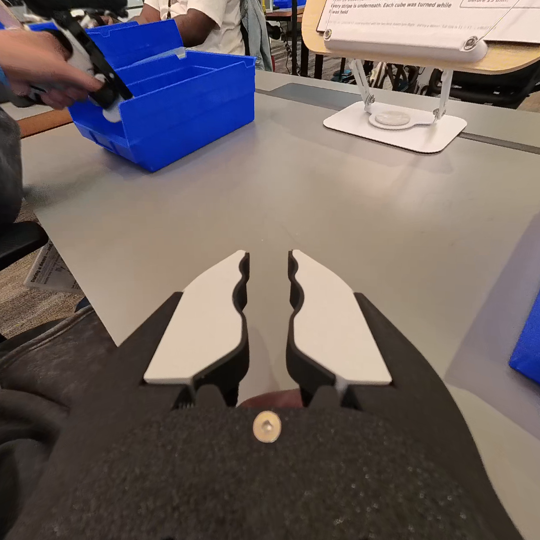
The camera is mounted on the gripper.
Prompt: the depth at the white document stand at [394, 125]? Reply in plain English.
Response: Estimated at 419 mm.

Prompt: Looking at this photo, what's the depth of the point at [355, 519]? Reply in plain English.
Response: Around 38 mm.

Prompt: Which lies at a shorter distance from the camera: the white shirt at [228, 35] or the bare grey table at [292, 189]? Reply in plain English.
Response: It's the bare grey table.

Prompt: Range to the bin at [181, 117]? Reply in plain English.
Response: Somewhere near 370 mm.

Prompt: Estimate how far from the lens the point at [12, 143] is. Reply in plain English.
Response: Roughly 309 mm.

Prompt: Determine whether the point at [270, 118] is positioned at a distance of less than 900 mm from the camera. Reply YES or NO.
Response: YES

Prompt: What is the distance between the camera and the point at [379, 502]? Reply in plain English.
Response: Estimated at 40 mm.

